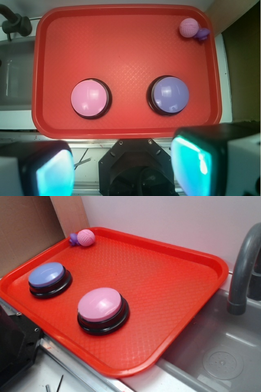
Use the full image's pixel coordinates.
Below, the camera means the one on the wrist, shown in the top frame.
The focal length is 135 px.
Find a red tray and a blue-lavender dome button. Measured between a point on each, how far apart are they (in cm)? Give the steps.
Red tray: at (122, 44), depth ≈ 31.4 cm
Blue-lavender dome button: at (170, 94), depth ≈ 26.8 cm
Gap in the image plane ≈ 15.3 cm
Depth gap = 31.4 - 26.8 = 4.6 cm
Straight-line distance = √(gap in the image plane² + depth gap²) = √(15.3² + 4.6²) = 16.0 cm
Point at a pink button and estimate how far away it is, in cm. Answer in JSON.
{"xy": [90, 98], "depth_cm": 26.3}
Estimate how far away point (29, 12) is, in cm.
31.3
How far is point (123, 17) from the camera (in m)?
0.321
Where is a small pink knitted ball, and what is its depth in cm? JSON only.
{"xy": [189, 26], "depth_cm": 28.7}
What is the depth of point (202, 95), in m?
0.306
